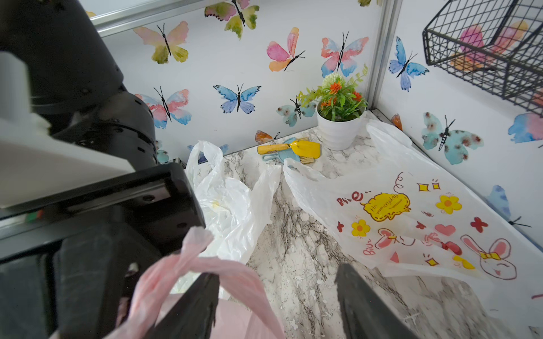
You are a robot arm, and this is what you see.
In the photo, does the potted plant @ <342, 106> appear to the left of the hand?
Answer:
No.
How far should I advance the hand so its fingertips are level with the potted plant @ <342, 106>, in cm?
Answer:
40.8 cm.
